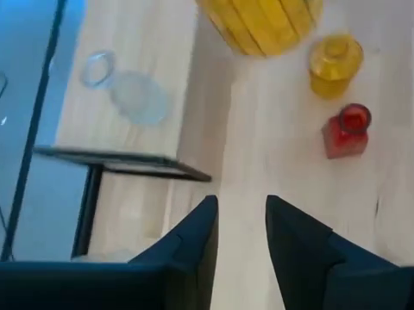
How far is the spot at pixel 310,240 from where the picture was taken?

Around 6.8 cm.

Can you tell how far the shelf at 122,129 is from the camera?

Close to 37.7 cm.

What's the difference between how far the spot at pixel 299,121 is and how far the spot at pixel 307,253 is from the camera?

38.7 cm behind.

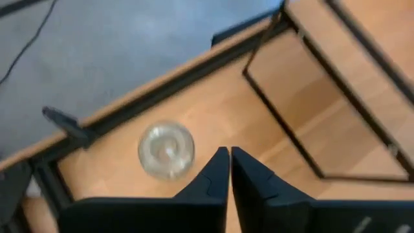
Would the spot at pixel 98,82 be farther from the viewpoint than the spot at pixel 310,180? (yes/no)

yes

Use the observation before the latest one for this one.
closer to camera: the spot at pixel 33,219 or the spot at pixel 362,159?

Closer: the spot at pixel 362,159

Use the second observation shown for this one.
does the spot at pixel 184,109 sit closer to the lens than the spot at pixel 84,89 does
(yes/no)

yes

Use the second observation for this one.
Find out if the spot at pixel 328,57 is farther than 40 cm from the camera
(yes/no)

no

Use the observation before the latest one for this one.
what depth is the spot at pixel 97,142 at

Approximately 38.5 cm.

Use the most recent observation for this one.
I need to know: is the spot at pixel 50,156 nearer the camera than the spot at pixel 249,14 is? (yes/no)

yes

